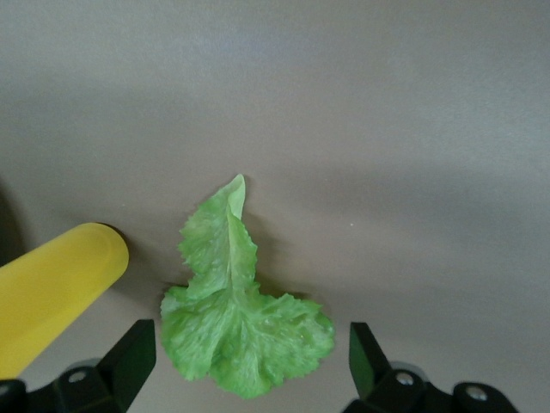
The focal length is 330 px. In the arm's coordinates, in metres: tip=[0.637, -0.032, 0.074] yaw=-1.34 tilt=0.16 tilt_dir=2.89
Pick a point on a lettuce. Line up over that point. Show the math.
Lettuce: at (226, 331)
Spot straight below the gripper: (268, 265)
Offset right in the picture ≈ -0.031 m
Offset up in the picture ≈ -0.048 m
Picture right, in the arm's axes = (cos(yaw), sin(yaw)) = (cos(-1.34), sin(-1.34)) = (0.229, -0.973)
Picture up, in the arm's axes = (-sin(yaw), cos(yaw)) = (0.973, 0.229)
Move = offset right × picture right + offset up × picture up = -0.031 × (0.229, -0.973) + (-0.048) × (0.973, 0.229) = (-0.054, 0.019) m
New position = tip + move = (0.637, -0.032) + (-0.054, 0.019) = (0.583, -0.013) m
Distance to move = √((-0.054)² + 0.019²) = 0.057 m
Lined up already (within 0.02 m)? 0.057 ≥ 0.02, so no
